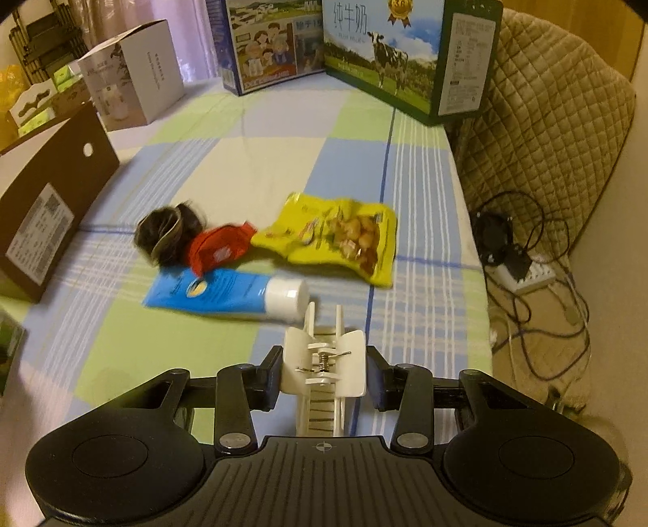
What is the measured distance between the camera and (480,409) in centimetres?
6.4

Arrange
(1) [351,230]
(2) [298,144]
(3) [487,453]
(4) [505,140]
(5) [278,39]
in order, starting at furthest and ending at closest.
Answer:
(4) [505,140] → (5) [278,39] → (2) [298,144] → (1) [351,230] → (3) [487,453]

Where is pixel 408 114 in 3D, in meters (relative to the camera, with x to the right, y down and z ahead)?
(0.116, -0.225, 0.359)

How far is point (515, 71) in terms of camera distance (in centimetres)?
35.0

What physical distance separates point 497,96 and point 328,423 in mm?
559

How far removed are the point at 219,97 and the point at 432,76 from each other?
1.189 ft

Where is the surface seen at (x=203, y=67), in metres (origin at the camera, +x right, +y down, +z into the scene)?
(-0.616, -1.091, 1.191)

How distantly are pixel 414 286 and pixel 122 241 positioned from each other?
0.928 feet

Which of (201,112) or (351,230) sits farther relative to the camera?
(201,112)

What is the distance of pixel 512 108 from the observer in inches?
15.49

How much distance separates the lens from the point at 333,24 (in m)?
0.368

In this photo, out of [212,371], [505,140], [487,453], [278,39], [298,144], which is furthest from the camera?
[505,140]

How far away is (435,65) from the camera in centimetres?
27.1

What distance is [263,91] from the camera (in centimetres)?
43.7

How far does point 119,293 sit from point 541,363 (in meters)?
0.669

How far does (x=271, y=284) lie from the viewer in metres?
0.192

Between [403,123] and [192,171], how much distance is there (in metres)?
0.272

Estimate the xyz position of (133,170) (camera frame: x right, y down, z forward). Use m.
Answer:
(-0.260, -0.150, 0.336)

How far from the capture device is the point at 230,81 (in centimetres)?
42.7

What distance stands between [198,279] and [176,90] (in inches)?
18.39

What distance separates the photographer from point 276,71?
1.419 ft

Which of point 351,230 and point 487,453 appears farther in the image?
point 351,230

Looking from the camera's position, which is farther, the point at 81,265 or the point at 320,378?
the point at 81,265
